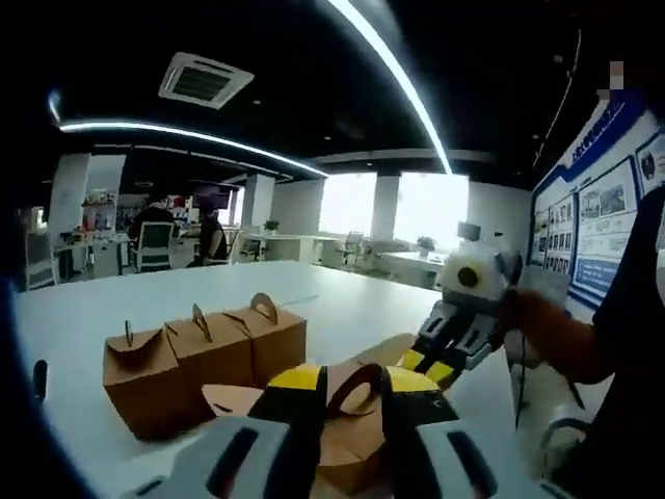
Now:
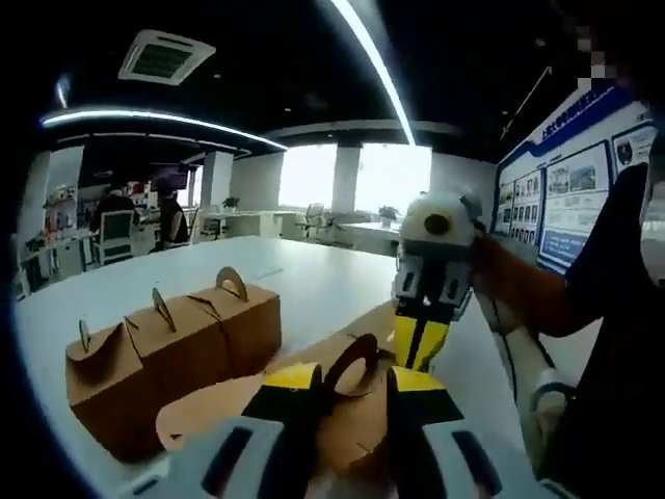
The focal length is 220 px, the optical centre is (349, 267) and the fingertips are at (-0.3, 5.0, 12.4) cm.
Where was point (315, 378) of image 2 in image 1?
[321, 379]
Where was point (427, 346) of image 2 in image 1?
[435, 376]
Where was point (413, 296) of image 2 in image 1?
[432, 337]
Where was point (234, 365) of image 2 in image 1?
[257, 377]
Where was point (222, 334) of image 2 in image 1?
[250, 350]
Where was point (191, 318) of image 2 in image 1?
[226, 332]
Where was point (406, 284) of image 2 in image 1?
[431, 326]
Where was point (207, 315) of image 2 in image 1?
[240, 332]
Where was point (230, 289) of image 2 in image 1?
[262, 312]
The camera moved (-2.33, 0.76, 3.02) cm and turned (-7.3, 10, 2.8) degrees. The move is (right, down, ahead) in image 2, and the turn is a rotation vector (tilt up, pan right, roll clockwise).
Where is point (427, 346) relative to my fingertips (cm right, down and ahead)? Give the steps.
Same point in image 1: (435, 376)
Lens distortion: too large to triangulate
Depth by eye ≈ 17.0 cm
Right of the camera ≈ 6.7 cm
Down from the camera ≈ 6.7 cm
Offset = (right, down, depth) - fingertips = (6.7, 6.7, 17.0) - (-0.3, 5.0, 12.4) = (7.0, 1.7, 4.6) cm
Is that point where the fingertips would close? no
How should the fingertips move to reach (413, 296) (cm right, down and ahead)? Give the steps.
Same point in image 1: (432, 337)
Lens distortion: too large to triangulate
Depth by eye ≈ 20.0 cm
Right of the camera ≈ 6.0 cm
Down from the camera ≈ 2.8 cm
Offset = (right, down, depth) - fingertips = (6.0, 2.8, 20.0) - (-0.3, 5.0, 12.4) = (6.3, -2.2, 7.6) cm
Is that point where the fingertips would close? no
